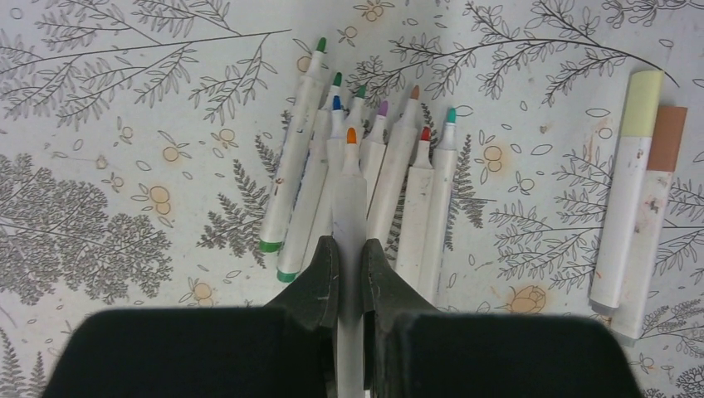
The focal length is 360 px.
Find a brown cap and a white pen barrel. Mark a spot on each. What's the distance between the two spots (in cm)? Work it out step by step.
Brown cap: pixel (671, 114), depth ≈ 16.8 cm
White pen barrel: pixel (634, 145), depth ≈ 17.1 cm
Difference across the image ≈ 2.0 cm
Depth difference = 17.1 - 16.8 = 0.3 cm
Total distance = √(difference across the image² + depth difference²) = √(2.0² + 0.3²) = 2.0 cm
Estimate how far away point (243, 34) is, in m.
0.183
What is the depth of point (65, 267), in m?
0.210
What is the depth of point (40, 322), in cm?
21.7
